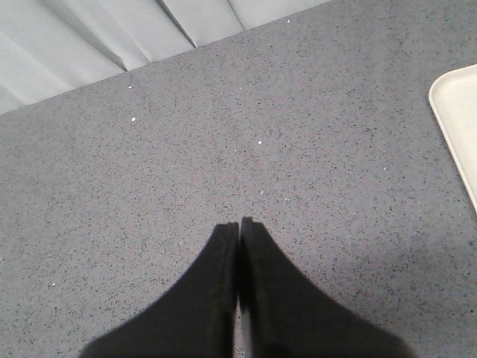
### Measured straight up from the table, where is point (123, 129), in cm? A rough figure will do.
0 centimeters

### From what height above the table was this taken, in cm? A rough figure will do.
39 centimeters

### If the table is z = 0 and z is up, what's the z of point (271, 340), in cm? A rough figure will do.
33 centimeters

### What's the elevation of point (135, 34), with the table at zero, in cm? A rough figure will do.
7 centimeters

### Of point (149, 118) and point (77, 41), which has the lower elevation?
point (149, 118)

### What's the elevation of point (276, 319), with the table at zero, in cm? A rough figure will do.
33 centimeters

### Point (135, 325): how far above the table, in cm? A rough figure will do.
34 centimeters

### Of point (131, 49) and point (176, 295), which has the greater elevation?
point (176, 295)

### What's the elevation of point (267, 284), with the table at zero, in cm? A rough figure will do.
32 centimeters

